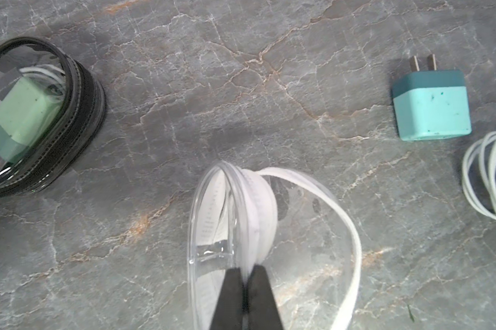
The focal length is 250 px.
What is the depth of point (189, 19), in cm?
21.5
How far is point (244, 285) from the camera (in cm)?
8.3
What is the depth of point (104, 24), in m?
0.21
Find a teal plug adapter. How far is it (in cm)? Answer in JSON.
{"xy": [430, 93], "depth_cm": 18.0}
